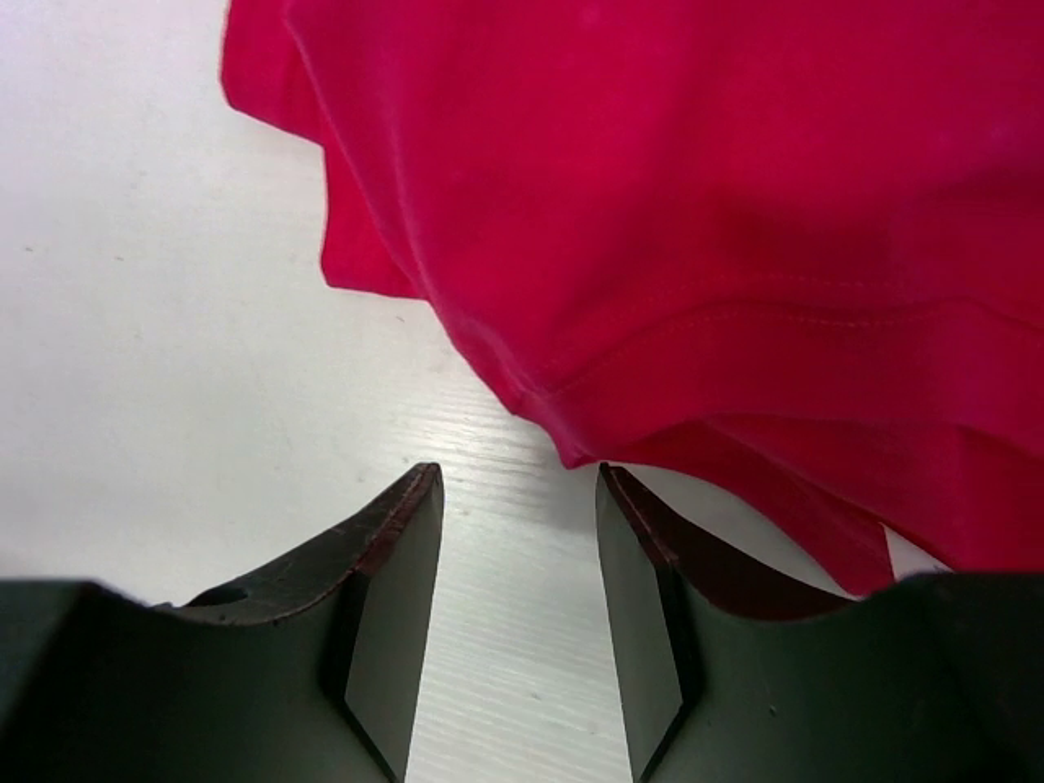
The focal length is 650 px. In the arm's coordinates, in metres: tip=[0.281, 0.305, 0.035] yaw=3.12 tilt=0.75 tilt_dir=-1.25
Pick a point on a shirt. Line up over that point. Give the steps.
Shirt: at (734, 214)
Spot straight below the gripper: (553, 445)
Gap right in the picture ≈ 0.046 m
Gap up in the picture ≈ 0.056 m
Picture right, in the arm's axes = (cos(yaw), sin(yaw)) = (cos(3.12), sin(3.12)) = (-1.000, 0.022)
Picture up, in the arm's axes = (-sin(yaw), cos(yaw)) = (-0.022, -1.000)
Move = gap right × picture right + gap up × picture up = 0.046 × (-1.000, 0.022) + 0.056 × (-0.022, -1.000) = (-0.047, -0.055) m
Goal = tip + move = (0.281, 0.305) + (-0.047, -0.055) = (0.234, 0.250) m
Length of the move = √((-0.047)² + (-0.055)²) = 0.072 m
Lined up before the move (within 0.02 m)? 0.072 ≥ 0.02, so no
